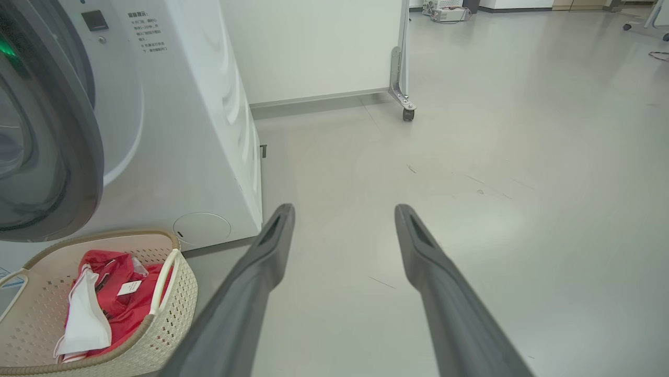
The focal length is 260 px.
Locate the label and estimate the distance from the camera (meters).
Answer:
(130, 287), 0.420 meters

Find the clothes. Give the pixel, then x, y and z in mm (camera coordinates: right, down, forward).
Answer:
[115,306], at (-360, 163, 410)

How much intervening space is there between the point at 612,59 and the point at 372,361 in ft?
7.45

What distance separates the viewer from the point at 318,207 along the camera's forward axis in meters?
0.70

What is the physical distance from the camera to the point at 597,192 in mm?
662

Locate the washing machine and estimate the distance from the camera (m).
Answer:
[198,131], 0.399 m

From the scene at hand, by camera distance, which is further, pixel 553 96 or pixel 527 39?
pixel 527 39

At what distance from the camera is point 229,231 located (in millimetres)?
560

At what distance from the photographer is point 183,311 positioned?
0.43 meters

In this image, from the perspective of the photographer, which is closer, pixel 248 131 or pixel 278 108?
pixel 248 131

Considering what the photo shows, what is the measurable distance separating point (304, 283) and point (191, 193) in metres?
0.28

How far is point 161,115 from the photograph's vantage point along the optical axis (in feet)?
1.21

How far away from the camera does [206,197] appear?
486mm

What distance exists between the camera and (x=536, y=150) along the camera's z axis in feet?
2.70

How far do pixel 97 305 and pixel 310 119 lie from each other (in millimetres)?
917

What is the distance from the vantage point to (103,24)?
0.983ft

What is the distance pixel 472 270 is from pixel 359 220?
27.8 centimetres

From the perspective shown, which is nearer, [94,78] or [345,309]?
[94,78]

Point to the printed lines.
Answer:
[147, 33]

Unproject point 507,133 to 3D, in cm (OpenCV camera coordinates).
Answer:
(62.7, -26.8, 90.4)

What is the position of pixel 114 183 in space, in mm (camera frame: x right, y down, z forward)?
(-366, -41, 417)
